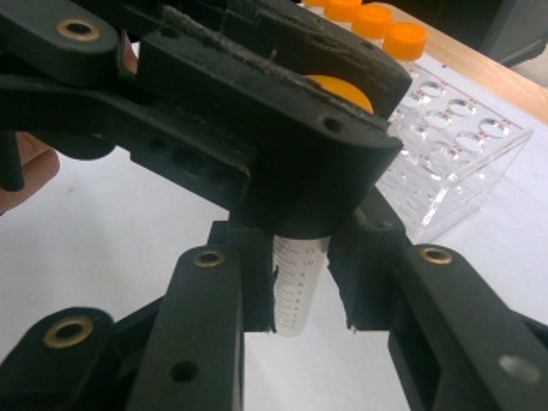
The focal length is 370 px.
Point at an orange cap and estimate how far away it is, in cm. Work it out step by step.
Location: (406, 36)
Opposite edges: (386, 36), (424, 47)
Apparent size = √((424 - 386)² + (47 - 36)²) = 40 px
True size ≈ 2.0 cm
Depth = focal length · true size / apparent size = 370 · 2.0 / 40 = 18.5 cm
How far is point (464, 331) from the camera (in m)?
0.062
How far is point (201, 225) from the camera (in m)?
0.254
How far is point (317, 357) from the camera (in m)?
0.202
